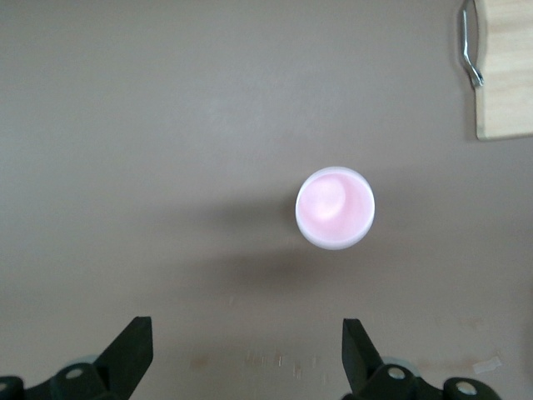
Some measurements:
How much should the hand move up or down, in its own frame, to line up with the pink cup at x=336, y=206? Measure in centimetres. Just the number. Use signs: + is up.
4.0
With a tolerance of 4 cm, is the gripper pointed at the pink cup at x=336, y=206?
no
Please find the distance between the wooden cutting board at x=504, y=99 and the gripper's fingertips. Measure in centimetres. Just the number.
39.4
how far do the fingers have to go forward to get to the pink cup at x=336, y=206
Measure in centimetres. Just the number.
22.1
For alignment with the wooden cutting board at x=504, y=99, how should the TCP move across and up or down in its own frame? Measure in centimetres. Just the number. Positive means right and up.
(28.2, 16.4)
